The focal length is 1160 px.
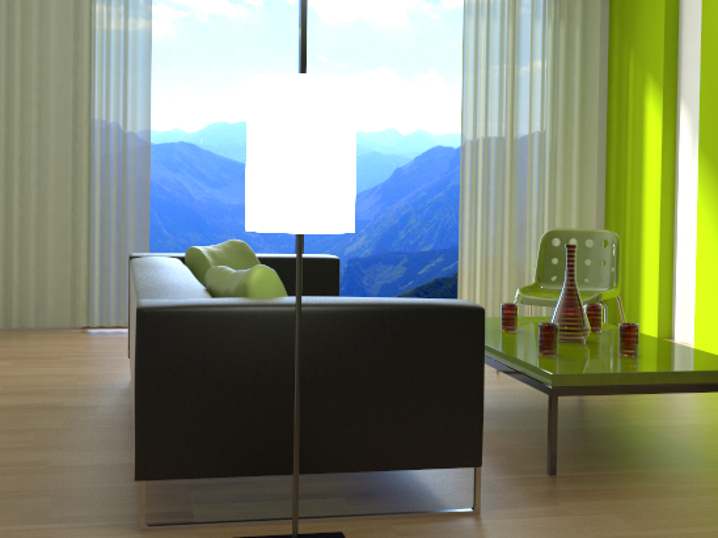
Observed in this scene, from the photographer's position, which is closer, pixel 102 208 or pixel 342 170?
pixel 342 170

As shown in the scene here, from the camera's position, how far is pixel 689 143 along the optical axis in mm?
7353

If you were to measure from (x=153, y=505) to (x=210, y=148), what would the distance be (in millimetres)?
10706

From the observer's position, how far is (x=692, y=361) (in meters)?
4.23

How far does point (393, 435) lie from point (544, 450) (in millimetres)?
1121

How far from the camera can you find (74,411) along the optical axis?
4956 millimetres

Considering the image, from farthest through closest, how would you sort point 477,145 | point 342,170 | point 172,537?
point 477,145 > point 172,537 > point 342,170

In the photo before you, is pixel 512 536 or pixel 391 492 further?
pixel 391 492

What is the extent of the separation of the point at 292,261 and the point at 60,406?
1.28m

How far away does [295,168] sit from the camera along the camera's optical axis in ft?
9.45

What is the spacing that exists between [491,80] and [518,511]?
197 inches

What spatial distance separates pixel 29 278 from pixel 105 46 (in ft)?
5.16

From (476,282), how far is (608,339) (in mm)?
3333

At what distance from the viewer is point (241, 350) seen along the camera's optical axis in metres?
3.27

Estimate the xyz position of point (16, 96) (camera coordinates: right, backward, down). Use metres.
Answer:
(-2.18, -7.41, -1.10)

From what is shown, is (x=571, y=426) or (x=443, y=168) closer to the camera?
(x=571, y=426)

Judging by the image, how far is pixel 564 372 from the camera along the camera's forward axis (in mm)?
3951

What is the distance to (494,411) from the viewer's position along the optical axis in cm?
506

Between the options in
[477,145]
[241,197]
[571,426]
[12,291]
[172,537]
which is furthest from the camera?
[241,197]

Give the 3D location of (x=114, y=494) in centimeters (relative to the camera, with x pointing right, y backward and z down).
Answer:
(-76, -366, 70)

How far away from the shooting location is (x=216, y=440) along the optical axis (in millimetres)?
3280

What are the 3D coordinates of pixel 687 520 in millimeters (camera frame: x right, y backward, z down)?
(967, -3431, 740)

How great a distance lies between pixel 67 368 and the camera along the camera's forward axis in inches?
240
